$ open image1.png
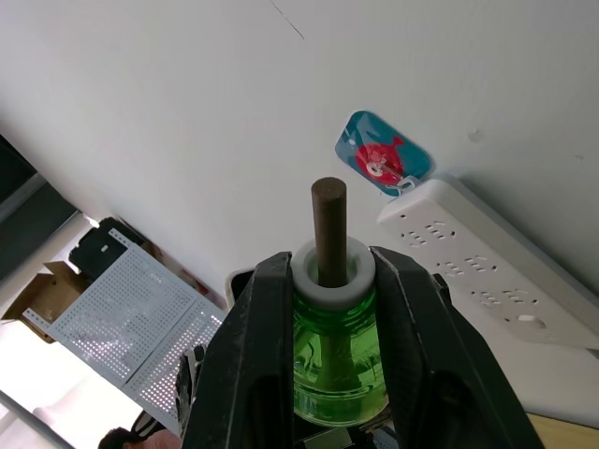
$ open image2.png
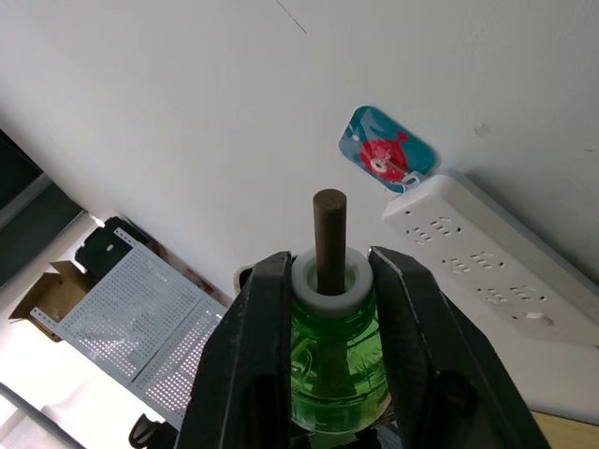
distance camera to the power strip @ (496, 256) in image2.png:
23.3 centimetres
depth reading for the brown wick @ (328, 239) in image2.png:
8.0 centimetres
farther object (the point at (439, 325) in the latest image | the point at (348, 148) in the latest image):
The point at (348, 148) in the latest image
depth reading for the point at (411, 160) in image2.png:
24.1 centimetres
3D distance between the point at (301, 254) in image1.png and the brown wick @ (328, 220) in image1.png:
1.8 centimetres
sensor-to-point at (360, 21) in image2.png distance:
18.7 centimetres
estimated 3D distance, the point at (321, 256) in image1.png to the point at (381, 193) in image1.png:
20.6 centimetres
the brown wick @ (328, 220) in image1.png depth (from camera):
7.5 centimetres
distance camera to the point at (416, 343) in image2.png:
6.5 centimetres
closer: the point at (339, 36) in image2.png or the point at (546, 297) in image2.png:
The point at (339, 36) in image2.png
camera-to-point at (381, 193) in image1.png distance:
27.8 centimetres
